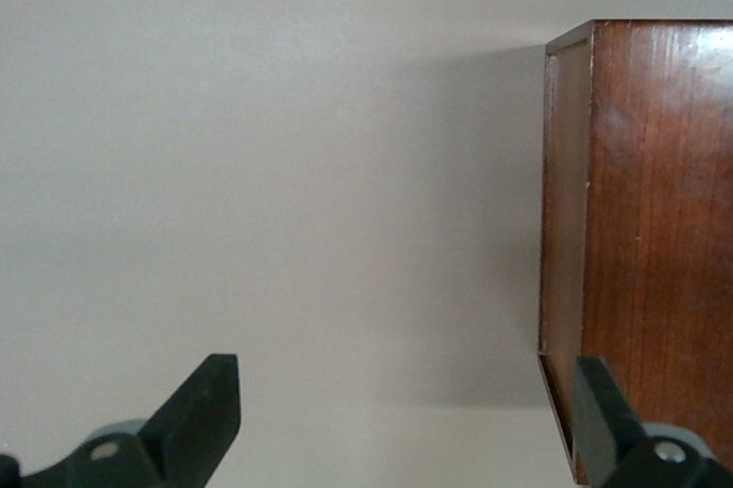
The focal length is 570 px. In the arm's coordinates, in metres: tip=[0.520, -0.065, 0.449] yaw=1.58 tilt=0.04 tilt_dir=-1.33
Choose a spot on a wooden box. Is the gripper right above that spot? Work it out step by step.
Wooden box: pixel (724, 246)
Spot straight below the gripper: (447, 188)
Offset right in the picture ≈ 0.202 m
Offset up in the picture ≈ -0.017 m
Picture right, in the arm's axes = (cos(yaw), sin(yaw)) = (cos(1.58), sin(1.58)) = (-0.009, 1.000)
Picture up, in the arm's axes = (-sin(yaw), cos(yaw)) = (-1.000, -0.009)
Move = offset right × picture right + offset up × picture up = 0.202 × (-0.009, 1.000) + (-0.017) × (-1.000, -0.009) = (0.015, 0.202) m
Goal = tip + move = (0.520, -0.065) + (0.015, 0.202) = (0.535, 0.137) m
Length of the move = √(0.015² + 0.202²) = 0.203 m
Lined up (within 0.02 m)? 0.203 ≥ 0.02, so no
